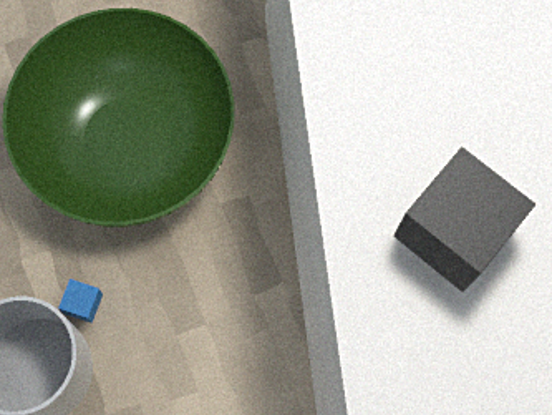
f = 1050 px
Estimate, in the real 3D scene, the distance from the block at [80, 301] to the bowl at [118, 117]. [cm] 17 cm
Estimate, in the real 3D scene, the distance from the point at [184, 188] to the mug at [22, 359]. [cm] 19 cm
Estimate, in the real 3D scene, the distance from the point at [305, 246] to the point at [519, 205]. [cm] 22 cm
